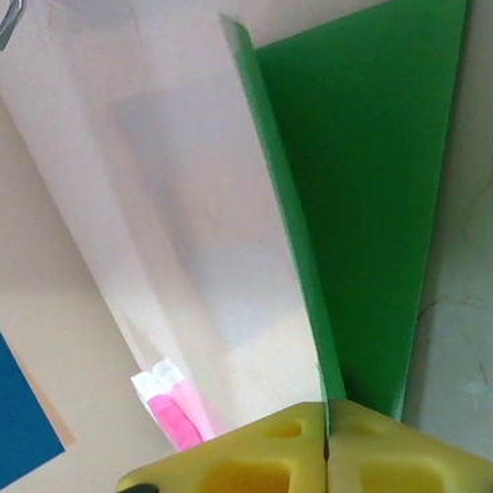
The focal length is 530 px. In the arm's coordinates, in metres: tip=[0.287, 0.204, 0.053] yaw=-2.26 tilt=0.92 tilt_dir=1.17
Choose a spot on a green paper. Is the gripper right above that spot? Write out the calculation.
Green paper: pixel (351, 97)
Going straight down, the gripper lands at: (481, 316)
Offset right in the picture ~ -0.039 m
Offset up in the picture ~ 0.038 m
Picture right, in the arm's axes = (cos(yaw), sin(yaw)) = (cos(-2.26), sin(-2.26)) = (-0.636, -0.772)
Picture up, in the arm's axes = (-sin(yaw), cos(yaw)) = (0.772, -0.636)
Move = offset right * picture right + offset up * picture up = -0.039 * (-0.636, -0.772) + 0.038 * (0.772, -0.636) = (0.054, 0.006) m
New position = tip + move = (0.287, 0.204) + (0.054, 0.006) = (0.341, 0.210) m
Length of the move = sqrt(0.054**2 + 0.006**2) = 0.054 m
Lined up (within 0.02 m)? 0.054 >= 0.02, so no
